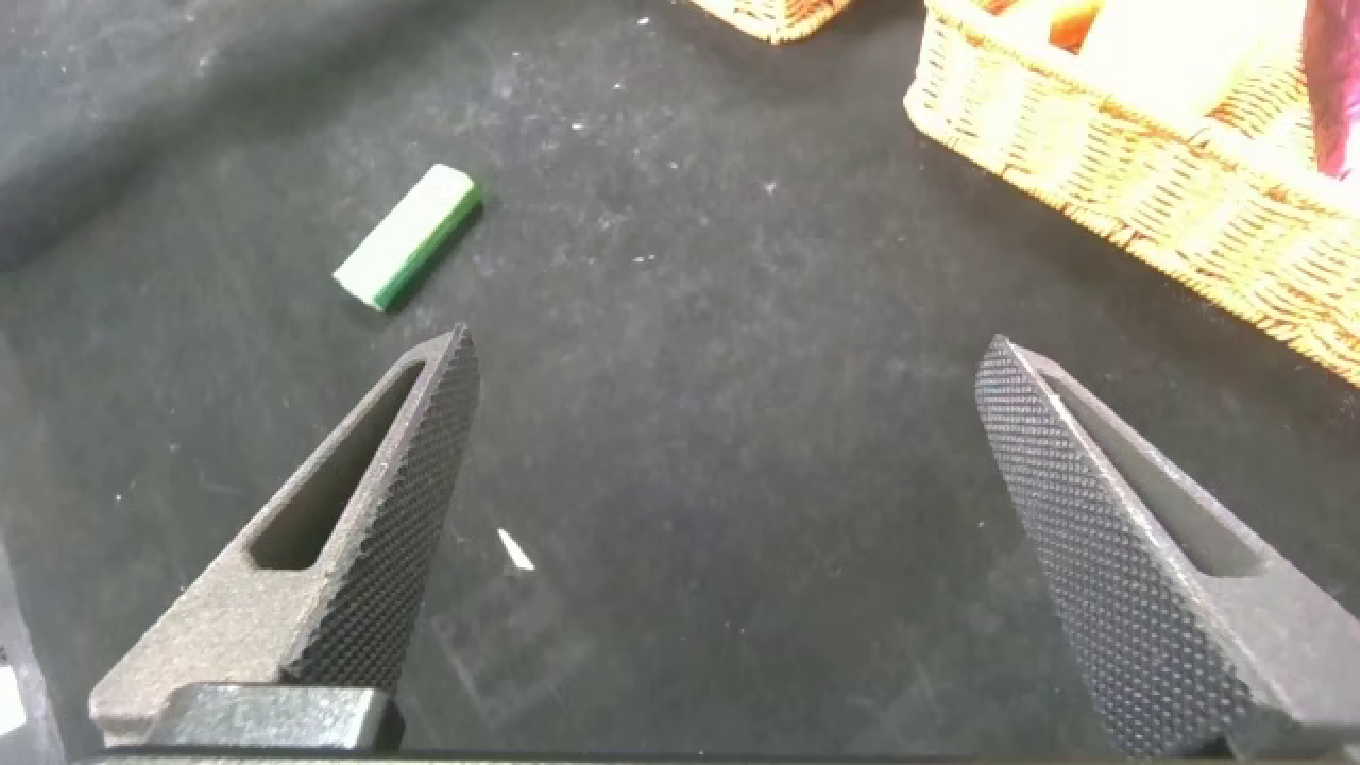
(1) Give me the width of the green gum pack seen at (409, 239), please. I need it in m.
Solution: 0.033
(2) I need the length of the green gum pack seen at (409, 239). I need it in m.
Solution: 0.084
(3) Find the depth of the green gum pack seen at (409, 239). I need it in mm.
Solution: 344
